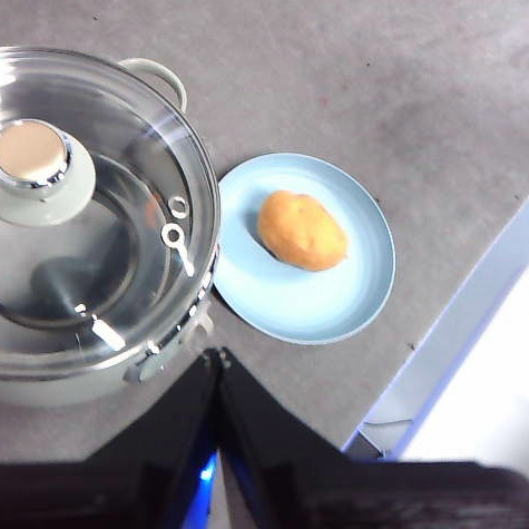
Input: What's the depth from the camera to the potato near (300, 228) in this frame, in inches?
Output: 18.2 inches.
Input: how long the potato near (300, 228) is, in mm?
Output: 90 millimetres.
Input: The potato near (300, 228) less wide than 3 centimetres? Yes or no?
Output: No.
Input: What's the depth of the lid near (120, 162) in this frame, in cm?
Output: 44.4 centimetres.
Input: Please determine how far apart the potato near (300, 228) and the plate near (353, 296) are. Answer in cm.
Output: 9.7 centimetres.
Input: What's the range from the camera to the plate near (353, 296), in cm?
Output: 50.4 centimetres.
